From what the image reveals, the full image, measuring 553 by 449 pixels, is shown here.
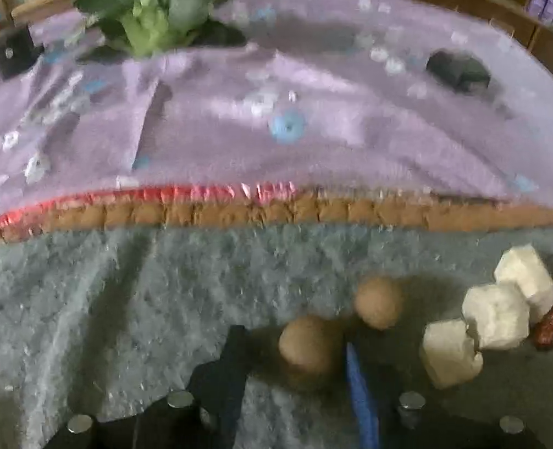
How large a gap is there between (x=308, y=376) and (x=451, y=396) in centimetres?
6.3

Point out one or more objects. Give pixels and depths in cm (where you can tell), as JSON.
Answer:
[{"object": "red fruit", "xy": [552, 327], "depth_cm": 11.1}, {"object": "purple flowered cloth", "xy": [298, 118], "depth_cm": 20.4}, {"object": "leafy green plant", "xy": [155, 14], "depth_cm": 23.6}, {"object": "small black box", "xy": [15, 53]}, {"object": "grey mat", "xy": [89, 316], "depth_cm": 12.3}]

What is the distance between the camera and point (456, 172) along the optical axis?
184mm

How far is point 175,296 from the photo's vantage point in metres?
0.132

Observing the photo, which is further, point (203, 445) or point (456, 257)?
point (456, 257)

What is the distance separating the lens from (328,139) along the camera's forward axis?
0.197 metres

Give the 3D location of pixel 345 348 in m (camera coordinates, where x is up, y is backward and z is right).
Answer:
(-0.043, -0.112, 0.024)

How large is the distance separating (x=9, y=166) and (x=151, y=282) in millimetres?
179

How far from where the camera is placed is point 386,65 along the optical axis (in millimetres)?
277

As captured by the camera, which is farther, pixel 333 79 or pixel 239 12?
pixel 239 12

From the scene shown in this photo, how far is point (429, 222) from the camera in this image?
0.505 feet

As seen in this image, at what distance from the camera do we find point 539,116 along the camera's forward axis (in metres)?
0.255

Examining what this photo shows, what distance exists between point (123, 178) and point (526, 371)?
0.228m

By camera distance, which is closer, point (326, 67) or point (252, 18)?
point (326, 67)

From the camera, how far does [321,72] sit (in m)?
0.228

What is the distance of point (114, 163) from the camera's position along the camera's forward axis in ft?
0.619

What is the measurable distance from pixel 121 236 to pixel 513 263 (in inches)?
6.98

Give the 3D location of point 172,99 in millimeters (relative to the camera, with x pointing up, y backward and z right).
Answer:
(93, -229, -76)
